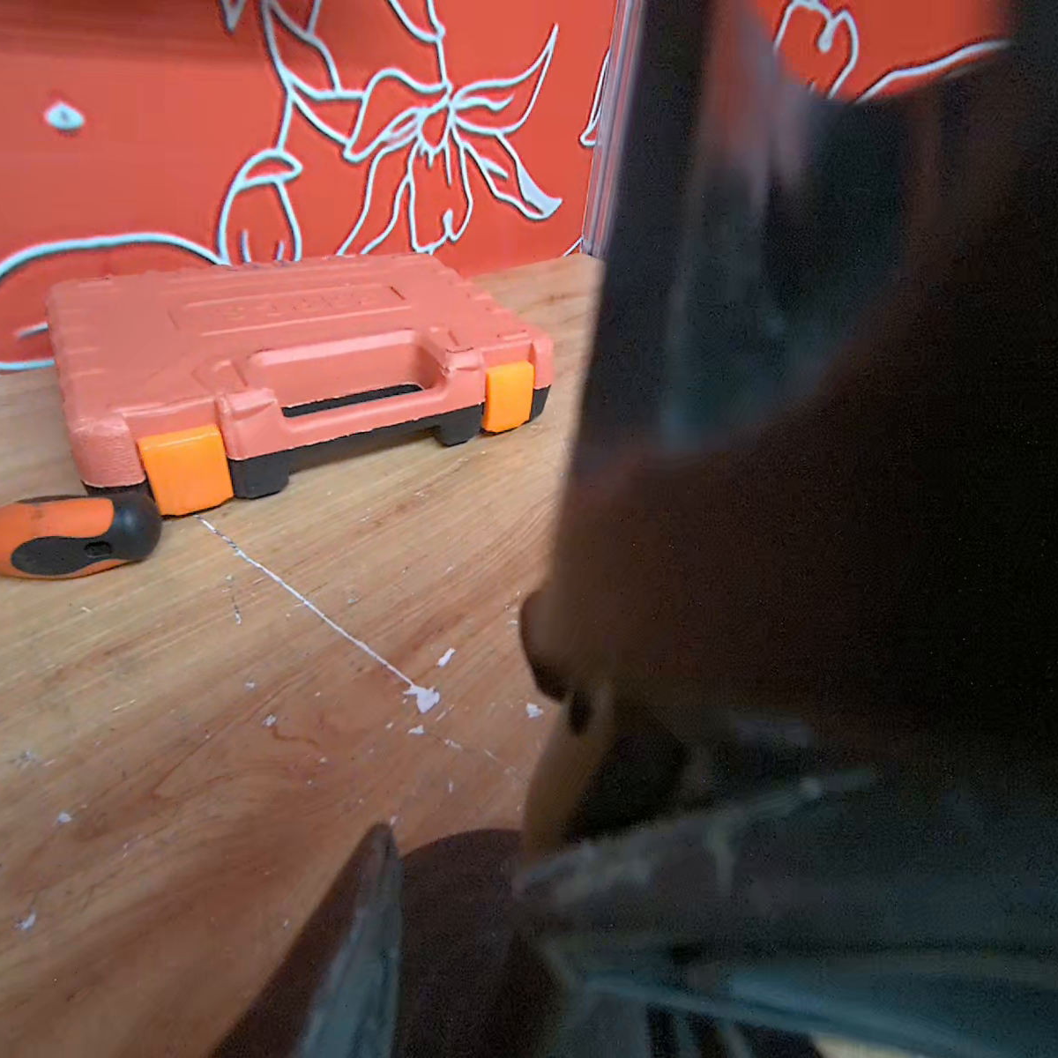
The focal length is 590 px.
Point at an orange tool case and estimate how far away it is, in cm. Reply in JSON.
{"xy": [218, 368], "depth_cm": 30.6}
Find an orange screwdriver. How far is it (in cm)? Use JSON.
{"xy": [48, 538], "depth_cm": 24.5}
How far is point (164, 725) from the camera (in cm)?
21.6
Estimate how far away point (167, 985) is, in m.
0.160
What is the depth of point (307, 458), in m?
0.320
